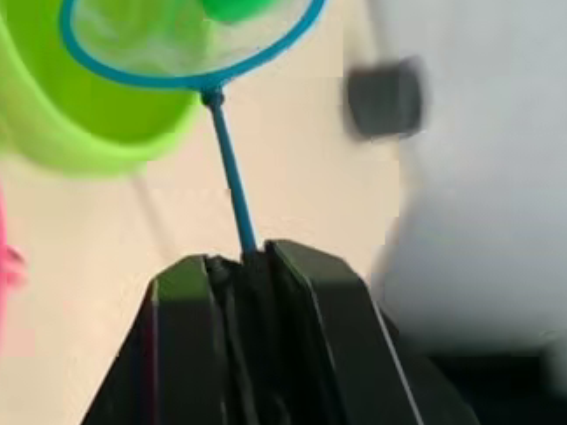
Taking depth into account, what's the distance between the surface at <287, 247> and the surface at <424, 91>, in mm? 658
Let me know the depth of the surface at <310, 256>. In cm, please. 8.2
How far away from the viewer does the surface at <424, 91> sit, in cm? 71.7
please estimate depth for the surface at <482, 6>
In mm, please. 654
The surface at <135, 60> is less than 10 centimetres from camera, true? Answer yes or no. No
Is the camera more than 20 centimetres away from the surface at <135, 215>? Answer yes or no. Yes
